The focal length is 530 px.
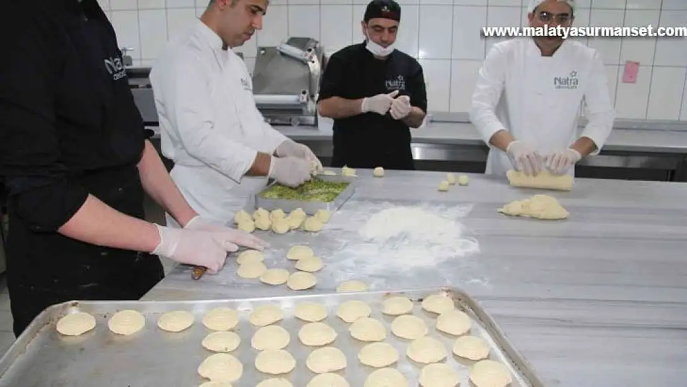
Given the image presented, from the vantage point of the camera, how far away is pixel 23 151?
1.14 meters

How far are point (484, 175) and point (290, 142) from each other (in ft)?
2.92

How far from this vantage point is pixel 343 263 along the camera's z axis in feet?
4.73

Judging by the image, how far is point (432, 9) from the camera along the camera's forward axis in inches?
150

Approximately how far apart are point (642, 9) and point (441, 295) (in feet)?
11.2

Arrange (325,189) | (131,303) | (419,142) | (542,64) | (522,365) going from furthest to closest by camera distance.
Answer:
(419,142) > (542,64) > (325,189) > (131,303) > (522,365)

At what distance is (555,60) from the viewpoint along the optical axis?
2631 mm

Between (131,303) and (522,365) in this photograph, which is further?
(131,303)

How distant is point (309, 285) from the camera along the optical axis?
4.24 ft

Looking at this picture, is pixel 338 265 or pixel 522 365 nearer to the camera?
pixel 522 365

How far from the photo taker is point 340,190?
79.3 inches

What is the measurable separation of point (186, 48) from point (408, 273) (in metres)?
1.23

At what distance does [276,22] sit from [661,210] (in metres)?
2.89

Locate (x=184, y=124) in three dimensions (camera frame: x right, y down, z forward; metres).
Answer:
(-0.57, -0.25, 1.91)

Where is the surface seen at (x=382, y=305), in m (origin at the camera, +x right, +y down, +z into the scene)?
(0.08, 0.24, 1.14)

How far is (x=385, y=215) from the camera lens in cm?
175

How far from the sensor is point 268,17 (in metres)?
3.90

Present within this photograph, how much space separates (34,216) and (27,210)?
0.02 m

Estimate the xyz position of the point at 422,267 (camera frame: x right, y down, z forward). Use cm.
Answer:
(21, 20, 142)

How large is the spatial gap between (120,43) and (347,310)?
148 inches

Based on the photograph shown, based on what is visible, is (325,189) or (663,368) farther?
(325,189)

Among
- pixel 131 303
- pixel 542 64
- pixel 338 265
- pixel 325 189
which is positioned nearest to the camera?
pixel 131 303

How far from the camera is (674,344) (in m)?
1.05
